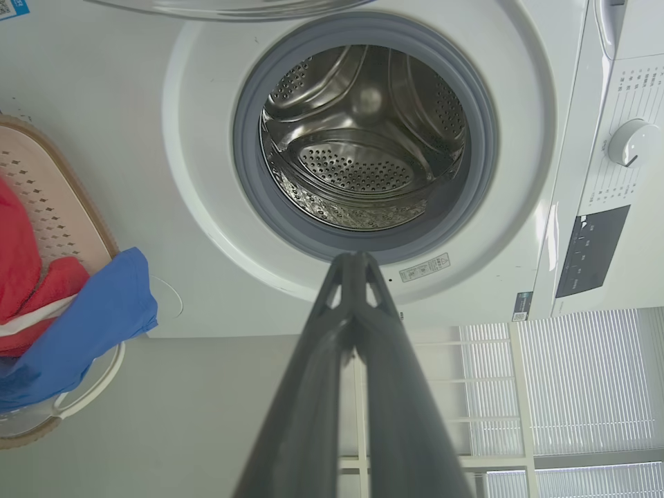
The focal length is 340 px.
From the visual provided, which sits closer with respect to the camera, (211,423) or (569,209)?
(569,209)

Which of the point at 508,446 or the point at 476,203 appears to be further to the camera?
the point at 508,446

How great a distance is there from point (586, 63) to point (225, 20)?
40.2cm

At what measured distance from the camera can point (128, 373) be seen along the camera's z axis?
26.78 inches

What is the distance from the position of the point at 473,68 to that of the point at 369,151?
17.77 inches

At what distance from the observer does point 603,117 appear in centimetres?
36.6

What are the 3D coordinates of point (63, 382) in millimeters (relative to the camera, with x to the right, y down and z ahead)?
(-292, 146, 392)

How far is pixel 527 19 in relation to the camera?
0.318m

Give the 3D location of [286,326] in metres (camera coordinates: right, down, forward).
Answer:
(-0.081, 0.137, 0.618)

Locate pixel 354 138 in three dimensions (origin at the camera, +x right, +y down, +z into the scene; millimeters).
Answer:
(53, -265, 810)

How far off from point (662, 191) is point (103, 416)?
95.3 centimetres

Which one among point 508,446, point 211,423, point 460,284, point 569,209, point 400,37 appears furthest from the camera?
point 508,446

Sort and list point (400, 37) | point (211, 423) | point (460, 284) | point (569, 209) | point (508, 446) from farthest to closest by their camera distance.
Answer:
point (508, 446) → point (211, 423) → point (460, 284) → point (569, 209) → point (400, 37)

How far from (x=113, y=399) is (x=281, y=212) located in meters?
0.466

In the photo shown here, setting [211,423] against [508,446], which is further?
[508,446]

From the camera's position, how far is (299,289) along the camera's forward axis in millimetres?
578

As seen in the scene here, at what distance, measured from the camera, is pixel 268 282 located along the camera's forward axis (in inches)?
22.22

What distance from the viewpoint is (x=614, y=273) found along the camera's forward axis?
50.5 centimetres

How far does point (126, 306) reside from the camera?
447mm

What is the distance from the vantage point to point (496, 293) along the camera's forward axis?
523 mm

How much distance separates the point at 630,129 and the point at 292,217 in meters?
0.462

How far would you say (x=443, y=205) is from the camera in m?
0.478

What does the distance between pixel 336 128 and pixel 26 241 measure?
22.79 inches
